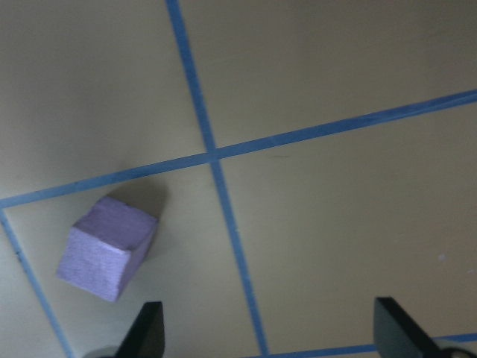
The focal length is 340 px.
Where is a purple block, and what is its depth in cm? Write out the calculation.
Location: (109, 239)
Edge pixels: (86, 290), (125, 203)
Size in pixels = √((125 - 86)² + (290 - 203)²) = 95 px
Actual size ≈ 8.3 cm
Depth = focal length × actual size / size in pixels = 340 × 8.3 / 95 = 29.7 cm
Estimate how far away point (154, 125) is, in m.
0.305
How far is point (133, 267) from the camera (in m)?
0.316
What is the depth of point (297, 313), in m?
0.358
